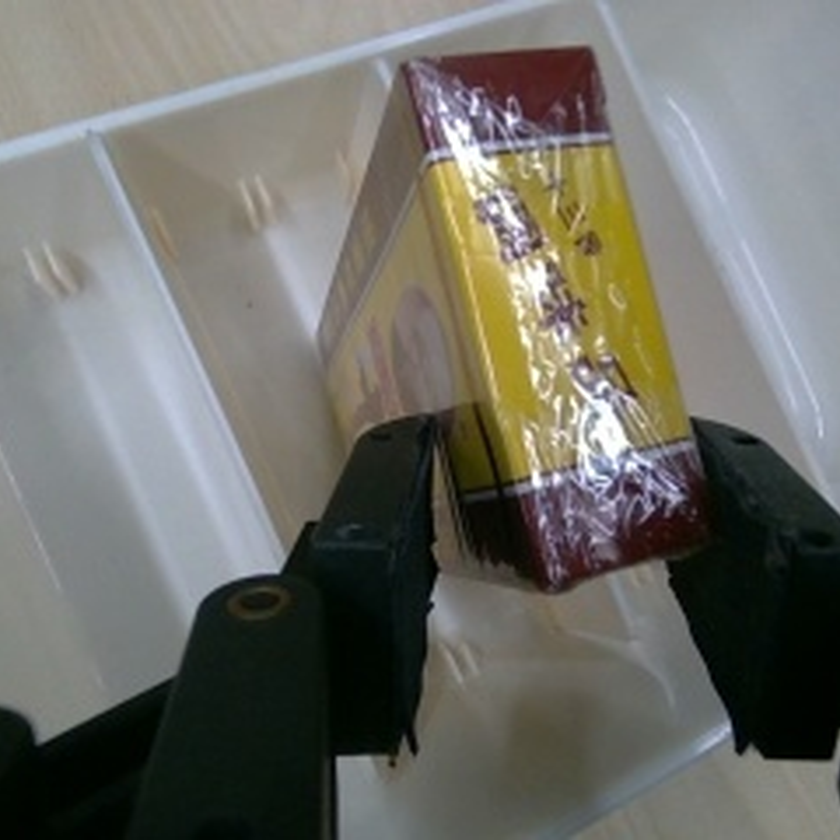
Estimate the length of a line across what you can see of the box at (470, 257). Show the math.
Actual span ≈ 6.1 cm
Edges: (420, 61), (556, 590)
Span in pixels = √((556 - 420)² + (590 - 61)²) = 546 px
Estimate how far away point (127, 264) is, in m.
0.185
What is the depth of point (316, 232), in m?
0.200
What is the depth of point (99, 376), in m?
0.185
